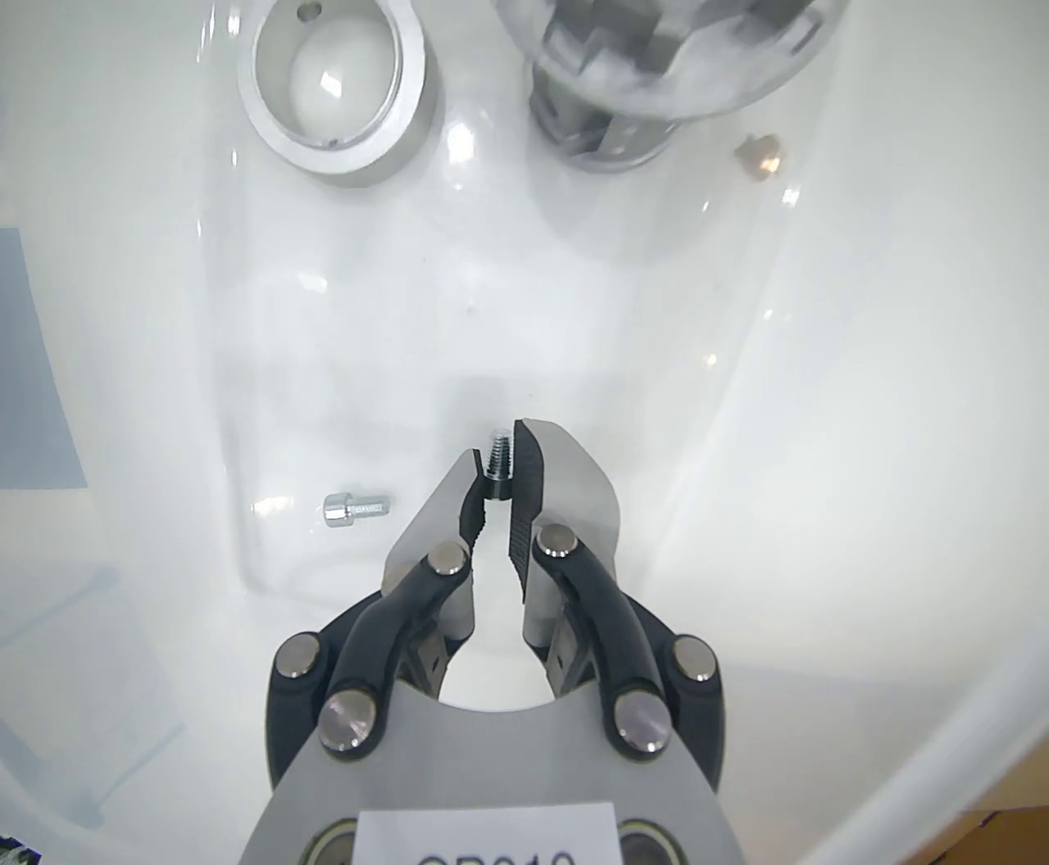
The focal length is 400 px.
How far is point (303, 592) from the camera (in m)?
0.166
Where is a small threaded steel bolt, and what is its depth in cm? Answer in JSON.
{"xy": [496, 460], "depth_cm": 11.8}
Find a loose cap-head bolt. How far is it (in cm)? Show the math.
Position in the image: (353, 508)
Edge pixels: (322, 510), (388, 510)
Apparent size = 388 − 322 = 66 px
Real size ≈ 2.6 cm
Distance from the camera = focal length × real size ÷ apparent size = 400 × 2.6 ÷ 66 = 15.8 cm
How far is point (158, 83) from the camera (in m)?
0.108
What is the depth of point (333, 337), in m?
0.132
